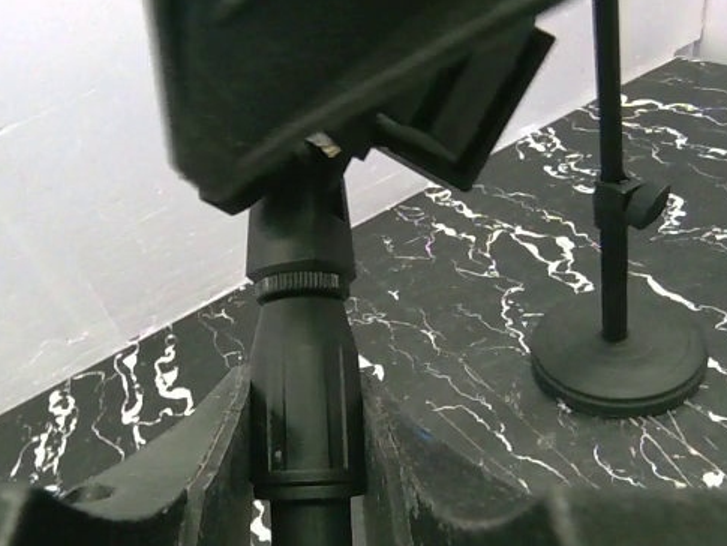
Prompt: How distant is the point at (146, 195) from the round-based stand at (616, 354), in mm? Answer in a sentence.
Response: The real-world distance between the round-based stand at (616, 354) and the point at (146, 195) is approximately 418 millimetres.

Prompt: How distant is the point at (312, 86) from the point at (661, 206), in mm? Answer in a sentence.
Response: The real-world distance between the point at (661, 206) and the point at (312, 86) is approximately 293 millimetres.

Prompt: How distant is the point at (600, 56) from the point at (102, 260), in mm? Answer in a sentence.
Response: The real-world distance between the point at (102, 260) and the point at (600, 56) is approximately 445 millimetres.

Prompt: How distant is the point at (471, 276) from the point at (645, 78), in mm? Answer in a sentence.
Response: The real-world distance between the point at (645, 78) and the point at (471, 276) is approximately 406 millimetres.

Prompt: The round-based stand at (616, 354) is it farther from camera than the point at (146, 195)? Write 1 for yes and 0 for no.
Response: 0

